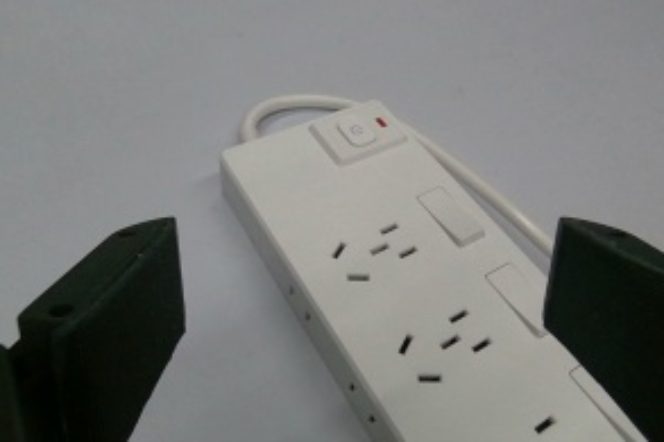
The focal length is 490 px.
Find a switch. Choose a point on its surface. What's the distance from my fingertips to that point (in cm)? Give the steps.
Where the fingertips would meet: at (377, 251), depth ≈ 11.2 cm
Switch: at (461, 225), depth ≈ 19.7 cm
Ahead = object depth - fingertip depth = 19.7 - 11.2 = 8.5 cm
Right of the fingertips ≈ 4.1 cm
Down from the fingertips ≈ -0.9 cm
Straight-line distance = √(ahead² + right² + down²) = √(8.5² + 4.1² + (-0.9)²) = 9.5 cm
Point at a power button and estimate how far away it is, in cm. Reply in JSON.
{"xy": [359, 130], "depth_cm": 22.5}
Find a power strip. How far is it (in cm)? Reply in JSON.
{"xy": [504, 438], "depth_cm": 15.3}
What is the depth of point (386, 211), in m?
0.201
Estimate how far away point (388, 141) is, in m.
0.223
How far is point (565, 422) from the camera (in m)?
0.157
